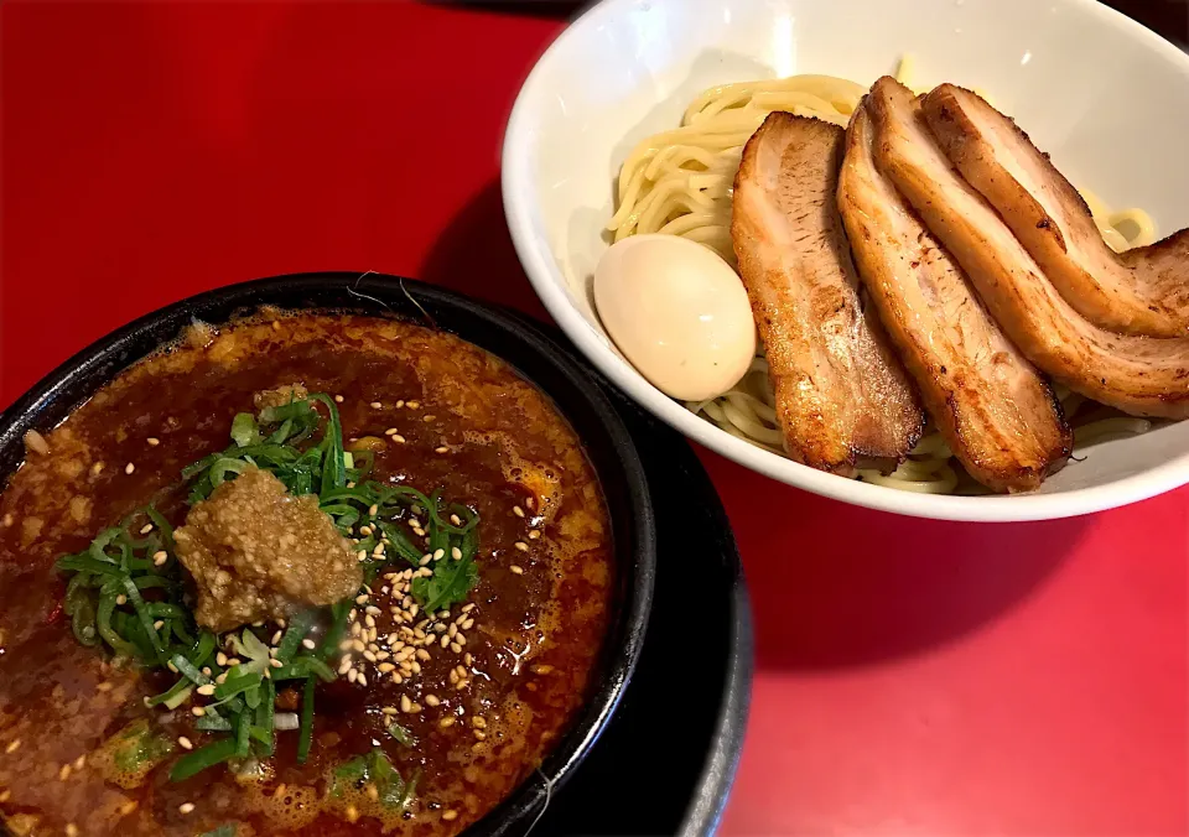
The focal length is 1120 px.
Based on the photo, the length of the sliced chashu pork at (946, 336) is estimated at 5 in.
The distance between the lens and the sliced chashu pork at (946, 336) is 13 in.
